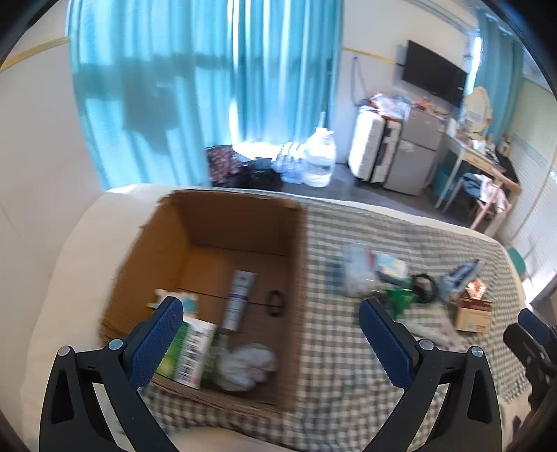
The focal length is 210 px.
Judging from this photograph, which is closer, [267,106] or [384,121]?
[384,121]

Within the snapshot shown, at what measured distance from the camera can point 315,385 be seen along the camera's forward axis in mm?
266

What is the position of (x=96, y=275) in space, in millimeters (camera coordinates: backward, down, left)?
(-355, 84, 387)

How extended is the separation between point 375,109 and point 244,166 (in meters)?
1.156

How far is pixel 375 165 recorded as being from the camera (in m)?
1.535

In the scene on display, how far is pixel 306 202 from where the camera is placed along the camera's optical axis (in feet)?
1.588

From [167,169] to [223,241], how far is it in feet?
2.452

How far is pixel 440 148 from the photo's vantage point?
145.6cm

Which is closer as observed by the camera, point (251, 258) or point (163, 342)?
point (163, 342)

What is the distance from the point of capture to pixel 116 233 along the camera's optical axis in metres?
0.434

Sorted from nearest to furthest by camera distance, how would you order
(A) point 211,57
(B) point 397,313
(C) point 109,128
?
(B) point 397,313 < (C) point 109,128 < (A) point 211,57

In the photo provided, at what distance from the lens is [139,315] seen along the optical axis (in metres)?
0.253

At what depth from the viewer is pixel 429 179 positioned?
1.729 meters

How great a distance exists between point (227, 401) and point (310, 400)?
0.531ft

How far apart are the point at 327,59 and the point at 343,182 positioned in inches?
44.64

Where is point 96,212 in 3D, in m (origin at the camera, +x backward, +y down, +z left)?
(-0.473, -0.075, 0.508)

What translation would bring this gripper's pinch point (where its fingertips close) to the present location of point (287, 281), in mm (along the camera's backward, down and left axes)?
(-251, 44, -32)

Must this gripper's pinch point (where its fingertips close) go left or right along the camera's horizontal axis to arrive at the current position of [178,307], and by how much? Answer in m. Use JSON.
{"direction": "left", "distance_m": 0.047}

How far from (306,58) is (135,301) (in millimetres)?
2009

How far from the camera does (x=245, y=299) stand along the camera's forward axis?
35.1cm

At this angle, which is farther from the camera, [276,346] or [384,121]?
[384,121]

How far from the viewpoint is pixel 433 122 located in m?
1.134

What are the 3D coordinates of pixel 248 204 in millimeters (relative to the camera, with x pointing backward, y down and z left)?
(-319, -50, 32)

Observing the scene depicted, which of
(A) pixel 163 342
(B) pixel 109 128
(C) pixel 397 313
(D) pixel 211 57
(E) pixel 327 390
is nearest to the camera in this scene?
(A) pixel 163 342

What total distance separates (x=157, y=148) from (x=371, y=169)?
61.13 inches

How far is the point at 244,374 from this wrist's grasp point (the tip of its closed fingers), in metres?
0.205

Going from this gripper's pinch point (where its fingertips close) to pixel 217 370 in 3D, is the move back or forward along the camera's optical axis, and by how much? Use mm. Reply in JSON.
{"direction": "forward", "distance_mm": 121}
